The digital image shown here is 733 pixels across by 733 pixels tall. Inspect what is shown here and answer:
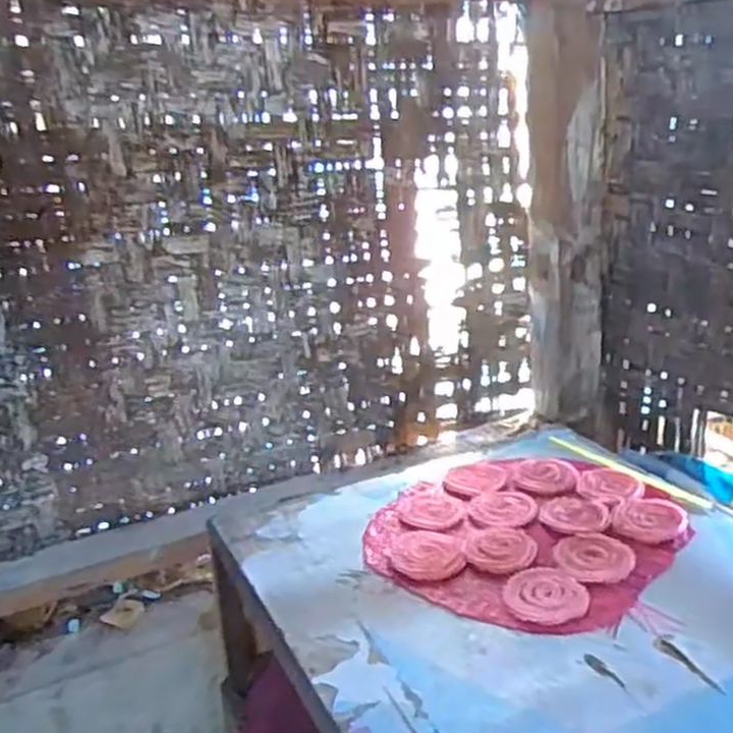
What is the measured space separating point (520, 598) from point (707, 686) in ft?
0.605

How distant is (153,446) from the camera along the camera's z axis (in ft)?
3.837

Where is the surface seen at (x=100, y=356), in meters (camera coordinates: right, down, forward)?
(-0.375, -0.014, 1.108)

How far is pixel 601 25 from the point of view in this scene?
1.132 meters

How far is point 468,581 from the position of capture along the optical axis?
80.2 centimetres

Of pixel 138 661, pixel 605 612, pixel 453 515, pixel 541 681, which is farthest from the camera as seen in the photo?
pixel 138 661

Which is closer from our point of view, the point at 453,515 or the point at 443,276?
the point at 453,515

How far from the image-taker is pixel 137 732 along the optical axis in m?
1.081

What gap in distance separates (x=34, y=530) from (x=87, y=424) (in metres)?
0.166

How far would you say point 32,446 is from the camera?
1.087 meters

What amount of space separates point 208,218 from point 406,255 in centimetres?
33.0

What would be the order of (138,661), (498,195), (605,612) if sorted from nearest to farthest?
(605,612) < (138,661) < (498,195)

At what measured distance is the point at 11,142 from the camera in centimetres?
95.5

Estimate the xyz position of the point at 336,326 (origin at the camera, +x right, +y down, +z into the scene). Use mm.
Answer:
(-48, -65, 1263)

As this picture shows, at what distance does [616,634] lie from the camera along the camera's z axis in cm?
72.1

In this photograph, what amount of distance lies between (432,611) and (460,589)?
43 millimetres

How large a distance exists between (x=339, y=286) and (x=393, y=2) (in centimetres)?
42.2

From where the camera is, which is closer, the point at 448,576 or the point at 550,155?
the point at 448,576

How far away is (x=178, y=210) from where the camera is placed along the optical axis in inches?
43.67

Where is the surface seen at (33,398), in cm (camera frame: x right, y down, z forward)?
(-45.4, 4.4, 107.2)

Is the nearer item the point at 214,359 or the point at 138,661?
the point at 138,661

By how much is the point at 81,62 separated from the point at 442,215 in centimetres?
57.8

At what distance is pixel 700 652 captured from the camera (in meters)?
0.683
